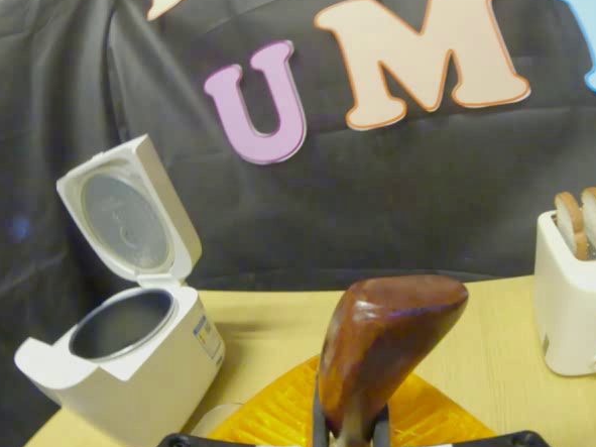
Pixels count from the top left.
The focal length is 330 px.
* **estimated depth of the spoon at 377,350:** 6.7 cm
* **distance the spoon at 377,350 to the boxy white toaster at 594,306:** 30.4 cm
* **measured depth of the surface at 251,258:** 89.2 cm
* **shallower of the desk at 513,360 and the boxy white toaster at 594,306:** the boxy white toaster
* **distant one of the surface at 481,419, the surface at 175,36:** the surface at 175,36
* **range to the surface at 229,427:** 8.2 cm
